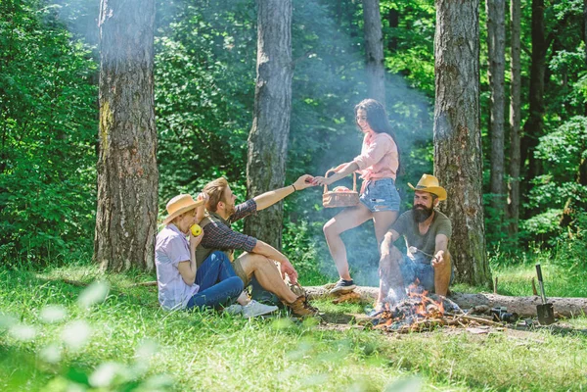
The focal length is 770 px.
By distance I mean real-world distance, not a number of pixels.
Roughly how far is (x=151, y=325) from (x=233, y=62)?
1064 centimetres

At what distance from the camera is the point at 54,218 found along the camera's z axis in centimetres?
1132

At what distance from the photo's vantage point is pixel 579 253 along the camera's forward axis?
13.3 m

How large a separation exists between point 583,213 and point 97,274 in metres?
9.62

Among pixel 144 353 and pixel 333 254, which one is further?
pixel 333 254

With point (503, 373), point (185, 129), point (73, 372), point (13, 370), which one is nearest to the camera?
point (73, 372)

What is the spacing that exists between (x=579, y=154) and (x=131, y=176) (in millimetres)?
13692

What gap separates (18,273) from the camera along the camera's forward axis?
8695mm

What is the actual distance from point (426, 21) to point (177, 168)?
844 cm

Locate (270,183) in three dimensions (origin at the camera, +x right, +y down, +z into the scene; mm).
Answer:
(-347, -184, 11562)

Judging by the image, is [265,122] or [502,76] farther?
[502,76]

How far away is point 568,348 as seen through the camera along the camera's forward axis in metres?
6.40

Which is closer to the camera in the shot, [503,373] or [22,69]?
[503,373]

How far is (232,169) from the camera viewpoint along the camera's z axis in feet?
52.9

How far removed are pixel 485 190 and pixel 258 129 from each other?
13176 millimetres

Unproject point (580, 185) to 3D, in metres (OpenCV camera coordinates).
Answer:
(7.00, -0.25, 18.67)

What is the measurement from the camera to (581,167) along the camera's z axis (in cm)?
1950

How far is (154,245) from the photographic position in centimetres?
950

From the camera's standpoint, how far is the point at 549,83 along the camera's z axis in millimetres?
24266

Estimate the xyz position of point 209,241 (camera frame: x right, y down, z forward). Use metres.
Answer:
(-0.79, 0.43, 7.25)

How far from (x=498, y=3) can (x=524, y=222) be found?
5.75 meters

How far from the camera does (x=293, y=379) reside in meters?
4.71

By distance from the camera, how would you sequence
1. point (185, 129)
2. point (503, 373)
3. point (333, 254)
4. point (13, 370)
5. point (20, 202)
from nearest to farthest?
point (13, 370)
point (503, 373)
point (333, 254)
point (20, 202)
point (185, 129)
